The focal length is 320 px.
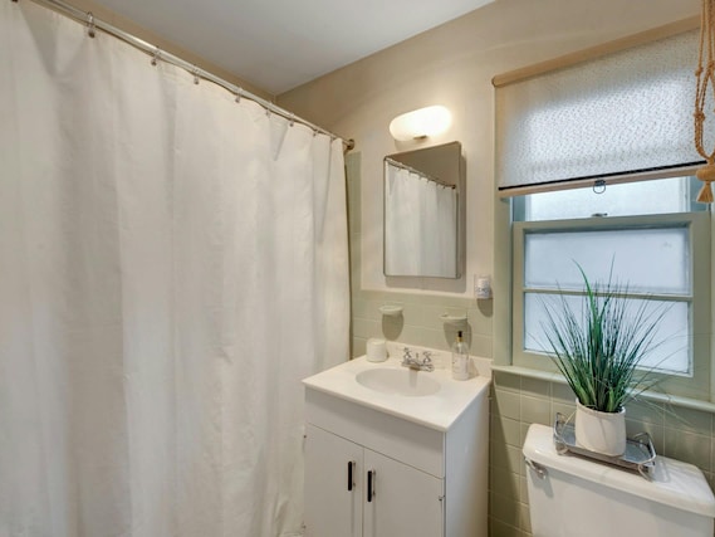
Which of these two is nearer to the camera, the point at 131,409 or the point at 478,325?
the point at 131,409

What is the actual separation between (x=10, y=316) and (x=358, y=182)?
1.43m

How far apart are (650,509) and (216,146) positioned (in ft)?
5.86

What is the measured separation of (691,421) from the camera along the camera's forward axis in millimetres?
938

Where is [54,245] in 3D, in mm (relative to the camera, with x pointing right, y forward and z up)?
(-826, 923, 62)

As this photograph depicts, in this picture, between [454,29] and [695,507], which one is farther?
[454,29]

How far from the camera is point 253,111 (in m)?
1.38

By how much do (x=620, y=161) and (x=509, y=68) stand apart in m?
0.58

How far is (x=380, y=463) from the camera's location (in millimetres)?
1138

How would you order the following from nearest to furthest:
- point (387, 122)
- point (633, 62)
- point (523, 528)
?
1. point (633, 62)
2. point (523, 528)
3. point (387, 122)

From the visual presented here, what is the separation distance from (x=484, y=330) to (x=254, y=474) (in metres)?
1.14

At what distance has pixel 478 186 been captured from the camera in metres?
1.37

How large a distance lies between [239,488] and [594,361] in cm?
138

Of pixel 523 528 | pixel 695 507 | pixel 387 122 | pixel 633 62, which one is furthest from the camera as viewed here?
pixel 387 122

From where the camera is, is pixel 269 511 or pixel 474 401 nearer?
pixel 474 401

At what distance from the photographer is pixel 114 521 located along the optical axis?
1.00m

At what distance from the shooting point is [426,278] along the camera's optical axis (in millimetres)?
1554

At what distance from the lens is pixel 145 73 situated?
1.07 meters

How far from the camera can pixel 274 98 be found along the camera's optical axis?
217cm

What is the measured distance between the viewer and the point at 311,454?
1.34m

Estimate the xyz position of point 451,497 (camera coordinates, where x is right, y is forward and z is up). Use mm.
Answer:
(316, 1036, -757)

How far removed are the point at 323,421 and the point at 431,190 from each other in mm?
1134

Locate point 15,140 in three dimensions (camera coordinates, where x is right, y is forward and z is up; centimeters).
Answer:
(-86, 86, 32)
